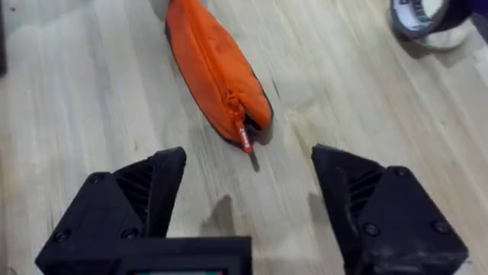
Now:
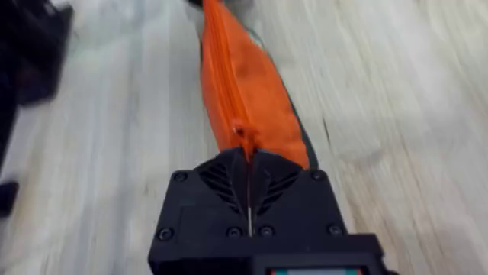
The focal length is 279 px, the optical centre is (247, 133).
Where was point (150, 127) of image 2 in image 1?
[126, 95]
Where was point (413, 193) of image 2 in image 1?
[334, 124]
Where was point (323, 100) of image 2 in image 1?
[271, 65]
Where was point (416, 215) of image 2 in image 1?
[336, 136]
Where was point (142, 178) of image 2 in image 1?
[130, 138]
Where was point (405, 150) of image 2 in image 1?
[327, 97]
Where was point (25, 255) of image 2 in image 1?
[23, 220]
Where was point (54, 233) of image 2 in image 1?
[50, 196]
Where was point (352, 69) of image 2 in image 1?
[289, 41]
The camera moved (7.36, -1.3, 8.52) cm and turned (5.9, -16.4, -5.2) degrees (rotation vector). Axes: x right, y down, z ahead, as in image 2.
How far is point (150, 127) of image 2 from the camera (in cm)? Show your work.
Match in image 1: (126, 95)
Lens distortion: small
With the camera's turn undone = (126, 95) rotated by (-5.9, 16.4, 5.2) degrees = (215, 119)
Shift in x = 215 - 150 = 65 px
Pixels from centre = 215 - 247 = -32 px
Depth = (focal length × move right - pixels from centre × move ahead) / shift = (279 × 7.36 - (-32) × 8.52) / 65 = (2053.44 - (-272.64)) / 65 = 2326.08 / 65 = 35.8 cm
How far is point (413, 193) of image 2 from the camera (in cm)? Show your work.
Match in image 1: (334, 124)
Lens distortion: small
With the camera's turn undone = (334, 124) rotated by (-5.9, 16.4, 5.2) degrees = (433, 167)
Shift in y = 167 - 193 = -26 px
Pixels from centre = 167 - 133 = 34 px
Depth = (focal length × move down - pixels from centre × move ahead) / shift = (279 × (-1.3) - 34 × 8.52) / (-26) = (-362.7 - 289.68) / (-26) = -652.38 / (-26) = 25.1 cm
